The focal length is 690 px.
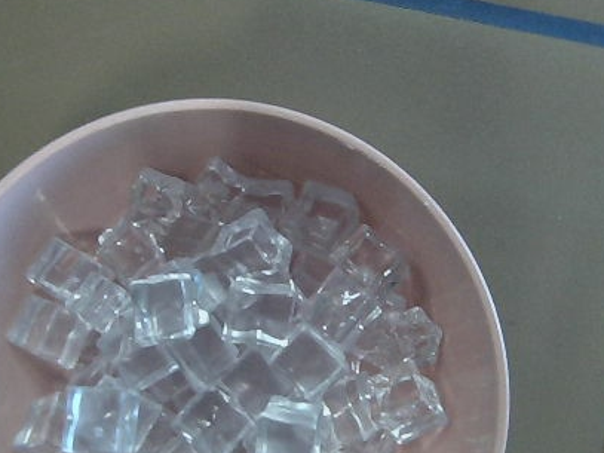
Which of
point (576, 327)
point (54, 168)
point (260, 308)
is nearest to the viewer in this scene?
point (54, 168)

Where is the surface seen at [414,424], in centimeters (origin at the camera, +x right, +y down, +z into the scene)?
(4.4, 7.8, 26.7)

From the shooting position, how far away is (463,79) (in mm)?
327

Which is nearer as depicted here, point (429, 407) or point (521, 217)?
point (429, 407)

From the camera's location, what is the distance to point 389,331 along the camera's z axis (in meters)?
0.272

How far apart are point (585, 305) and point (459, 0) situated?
6.07 inches

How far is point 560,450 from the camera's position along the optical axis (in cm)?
32.0

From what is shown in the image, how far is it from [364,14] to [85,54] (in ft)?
0.436

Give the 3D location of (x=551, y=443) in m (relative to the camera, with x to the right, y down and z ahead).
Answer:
(0.118, 0.103, 0.320)

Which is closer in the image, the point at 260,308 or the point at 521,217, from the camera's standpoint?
the point at 260,308

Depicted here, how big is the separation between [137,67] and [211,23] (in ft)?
0.134

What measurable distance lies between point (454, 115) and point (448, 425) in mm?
146

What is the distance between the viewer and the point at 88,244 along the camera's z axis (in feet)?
0.918

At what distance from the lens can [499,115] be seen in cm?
32.6

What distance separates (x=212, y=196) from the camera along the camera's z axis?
278 mm

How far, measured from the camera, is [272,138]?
248 mm

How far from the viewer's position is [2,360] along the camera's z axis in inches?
10.62

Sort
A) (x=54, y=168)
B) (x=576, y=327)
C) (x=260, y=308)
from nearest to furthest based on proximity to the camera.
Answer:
(x=54, y=168)
(x=260, y=308)
(x=576, y=327)

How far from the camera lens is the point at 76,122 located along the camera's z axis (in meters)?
0.329

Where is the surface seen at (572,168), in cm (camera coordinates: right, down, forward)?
(12.6, -2.7, 32.5)

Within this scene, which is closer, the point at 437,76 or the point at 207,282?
the point at 207,282

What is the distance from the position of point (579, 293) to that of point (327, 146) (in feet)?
0.522

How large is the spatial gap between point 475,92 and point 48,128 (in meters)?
0.203
